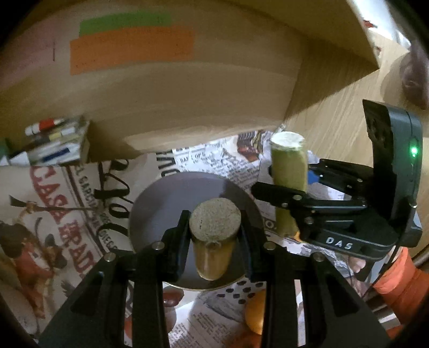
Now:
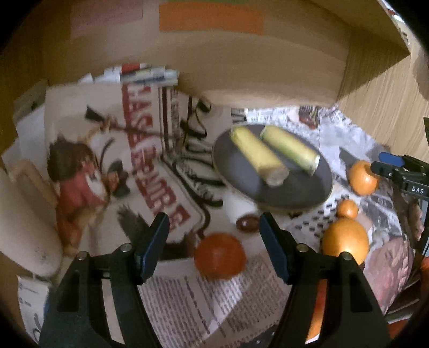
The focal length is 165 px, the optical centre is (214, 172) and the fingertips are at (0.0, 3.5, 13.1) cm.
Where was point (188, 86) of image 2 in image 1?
[109, 133]
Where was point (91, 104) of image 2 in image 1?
[11, 193]
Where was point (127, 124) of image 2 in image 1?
[46, 204]
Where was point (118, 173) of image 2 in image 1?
[53, 248]
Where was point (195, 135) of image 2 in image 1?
[116, 194]
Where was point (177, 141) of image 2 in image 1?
[96, 209]
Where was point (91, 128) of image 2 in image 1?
[20, 212]
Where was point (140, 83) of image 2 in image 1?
[46, 162]
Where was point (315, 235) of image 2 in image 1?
[240, 301]
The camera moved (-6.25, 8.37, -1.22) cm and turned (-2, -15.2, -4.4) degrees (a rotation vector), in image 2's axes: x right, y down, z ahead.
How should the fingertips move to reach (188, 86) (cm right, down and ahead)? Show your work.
Match in image 1: (109, 133)
Lens distortion: too large to triangulate
Depth: about 29.5 cm
Right of the camera: about -5.1 cm
Down from the camera: about -17.3 cm
From the fingertips = (right, down, depth) - fingertips = (-5.1, -17.3, 29.5) - (0.0, 3.5, 13.1) = (-5.1, -20.8, 16.4) cm
Between the fingers? no
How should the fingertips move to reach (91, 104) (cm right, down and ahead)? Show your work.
Match in image 1: (11, 193)
Lens distortion: too large to triangulate
Depth: about 14.3 cm
Right of the camera: about -14.6 cm
Down from the camera: about -8.1 cm
From the fingertips = (right, down, depth) - fingertips = (-14.6, -8.1, 14.3) - (0.0, 3.5, 13.1) = (-14.6, -11.6, 1.2) cm
Between the fingers? no
